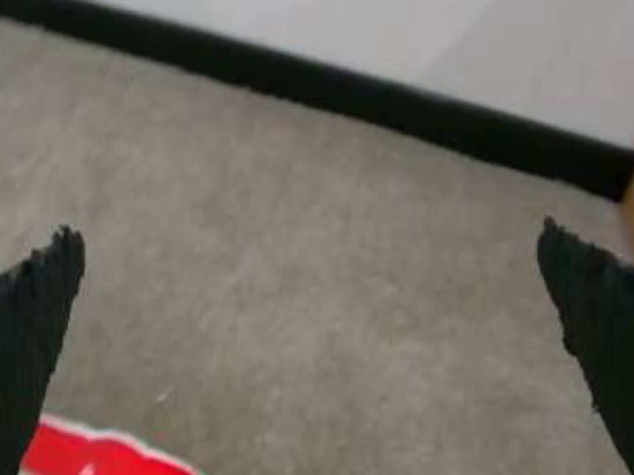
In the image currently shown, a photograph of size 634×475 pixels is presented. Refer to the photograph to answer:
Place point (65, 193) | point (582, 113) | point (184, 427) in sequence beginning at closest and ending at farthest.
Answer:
point (184, 427) → point (65, 193) → point (582, 113)

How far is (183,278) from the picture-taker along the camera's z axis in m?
0.525

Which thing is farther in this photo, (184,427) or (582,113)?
(582,113)

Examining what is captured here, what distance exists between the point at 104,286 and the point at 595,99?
575 mm

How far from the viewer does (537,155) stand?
0.726m

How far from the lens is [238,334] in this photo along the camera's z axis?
497 mm

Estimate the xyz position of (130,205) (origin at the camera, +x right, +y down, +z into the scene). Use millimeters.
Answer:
(-198, -26, 579)

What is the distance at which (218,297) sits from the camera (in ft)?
1.701

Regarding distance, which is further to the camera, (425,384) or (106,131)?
(106,131)

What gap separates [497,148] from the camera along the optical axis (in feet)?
2.400

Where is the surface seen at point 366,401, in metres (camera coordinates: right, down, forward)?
(0.040, 0.104, 0.474)

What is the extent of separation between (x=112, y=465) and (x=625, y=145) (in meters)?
0.642

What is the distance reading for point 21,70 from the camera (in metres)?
0.713

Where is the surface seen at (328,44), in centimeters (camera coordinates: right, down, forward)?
(1.2, -18.5, 72.3)

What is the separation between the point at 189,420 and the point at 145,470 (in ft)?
0.208

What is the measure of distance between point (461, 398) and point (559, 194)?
1.033ft

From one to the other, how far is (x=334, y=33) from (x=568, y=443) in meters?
0.439

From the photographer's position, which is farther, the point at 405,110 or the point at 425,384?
the point at 405,110

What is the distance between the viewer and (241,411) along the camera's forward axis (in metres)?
0.446

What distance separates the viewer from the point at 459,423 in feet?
1.559

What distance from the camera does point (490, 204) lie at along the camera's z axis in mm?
683

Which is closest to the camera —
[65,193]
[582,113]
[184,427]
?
[184,427]

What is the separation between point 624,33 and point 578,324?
2.062 ft
